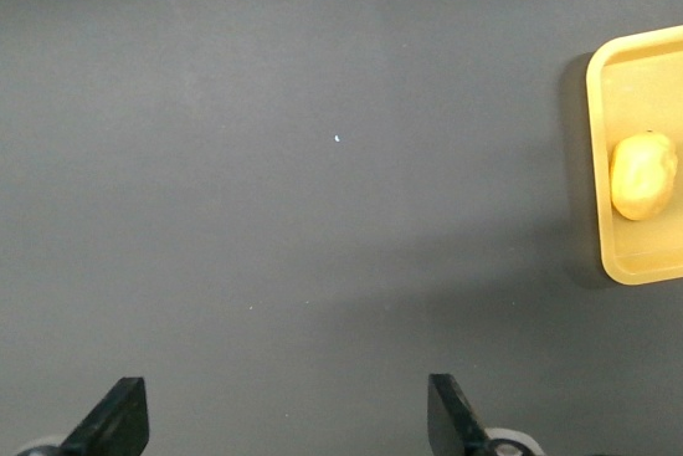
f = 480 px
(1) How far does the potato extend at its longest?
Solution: Around 8.9 cm long.
